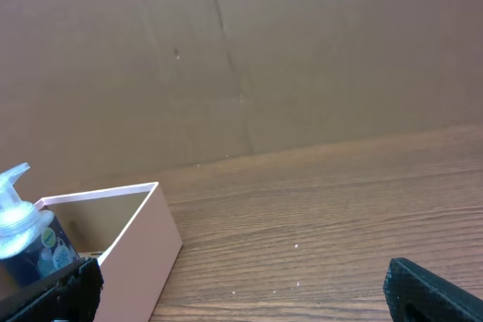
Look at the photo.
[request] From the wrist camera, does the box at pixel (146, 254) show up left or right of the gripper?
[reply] Left.
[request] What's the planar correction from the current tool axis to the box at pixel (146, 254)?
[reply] You'd move 0.102 metres to the left and 0.152 metres down.
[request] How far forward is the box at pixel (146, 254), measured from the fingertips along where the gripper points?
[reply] Estimated 0.183 metres.
